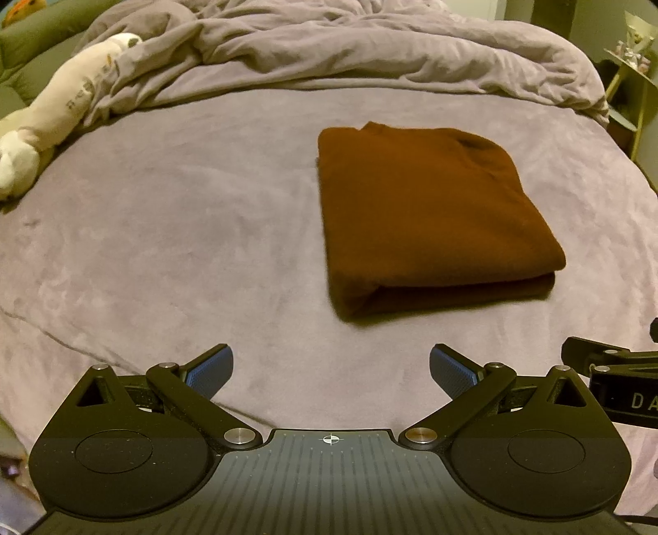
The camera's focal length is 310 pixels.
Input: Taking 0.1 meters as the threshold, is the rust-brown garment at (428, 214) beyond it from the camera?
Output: Yes
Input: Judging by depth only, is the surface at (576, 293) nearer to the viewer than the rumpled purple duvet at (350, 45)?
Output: Yes
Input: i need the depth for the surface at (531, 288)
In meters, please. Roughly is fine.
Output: It's roughly 0.25 meters from the lens.
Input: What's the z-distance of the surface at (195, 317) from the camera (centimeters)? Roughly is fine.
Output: That's 26 centimeters.
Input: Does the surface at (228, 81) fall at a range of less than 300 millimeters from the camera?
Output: No
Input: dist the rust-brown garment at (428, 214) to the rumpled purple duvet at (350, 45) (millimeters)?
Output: Straight line: 482 millimeters.
